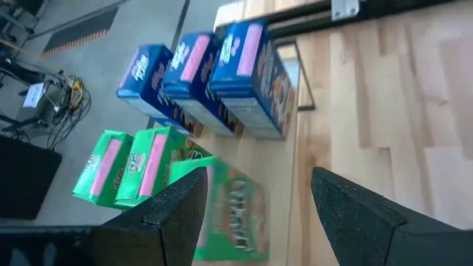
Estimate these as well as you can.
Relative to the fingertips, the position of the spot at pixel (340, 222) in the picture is lower.
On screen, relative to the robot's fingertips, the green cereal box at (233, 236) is lower.
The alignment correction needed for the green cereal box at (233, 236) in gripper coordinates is 1.4 cm left and 8.5 cm down.
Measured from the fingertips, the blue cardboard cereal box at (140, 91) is 20.1 cm away.
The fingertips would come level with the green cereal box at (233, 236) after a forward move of 5.4 cm.
